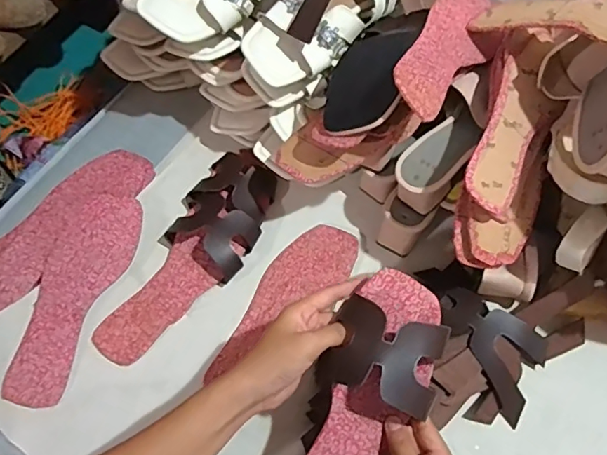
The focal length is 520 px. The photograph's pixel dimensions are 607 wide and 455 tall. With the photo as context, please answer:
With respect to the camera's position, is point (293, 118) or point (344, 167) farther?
point (293, 118)

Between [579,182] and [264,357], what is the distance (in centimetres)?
32.7

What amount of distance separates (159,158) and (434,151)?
1.169 feet

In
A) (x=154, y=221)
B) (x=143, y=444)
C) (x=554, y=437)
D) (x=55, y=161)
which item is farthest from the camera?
(x=55, y=161)

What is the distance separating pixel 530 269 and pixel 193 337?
0.383 metres

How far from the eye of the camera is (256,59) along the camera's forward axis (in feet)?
1.809

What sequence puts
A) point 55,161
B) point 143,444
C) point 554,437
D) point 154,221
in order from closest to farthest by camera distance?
point 143,444
point 554,437
point 154,221
point 55,161

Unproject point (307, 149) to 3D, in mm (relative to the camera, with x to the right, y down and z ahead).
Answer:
(5, -84, 565)

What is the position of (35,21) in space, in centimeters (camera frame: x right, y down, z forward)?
(-35.0, -27.0, 71.1)

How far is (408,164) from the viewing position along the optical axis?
561 mm

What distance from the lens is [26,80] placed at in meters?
0.942

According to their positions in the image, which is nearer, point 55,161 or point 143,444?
point 143,444

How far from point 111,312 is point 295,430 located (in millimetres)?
243

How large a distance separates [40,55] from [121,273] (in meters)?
0.586

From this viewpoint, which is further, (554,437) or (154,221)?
(154,221)

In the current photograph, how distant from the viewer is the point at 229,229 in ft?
2.003

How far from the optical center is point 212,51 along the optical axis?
594 mm

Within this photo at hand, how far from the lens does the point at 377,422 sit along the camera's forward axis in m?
0.430

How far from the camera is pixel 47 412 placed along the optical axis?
54.3 cm

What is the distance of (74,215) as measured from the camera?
2.029 feet

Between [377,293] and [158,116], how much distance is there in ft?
1.456

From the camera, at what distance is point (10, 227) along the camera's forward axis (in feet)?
2.105

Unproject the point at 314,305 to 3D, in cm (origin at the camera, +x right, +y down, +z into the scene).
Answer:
(1.0, 6.7, 44.1)
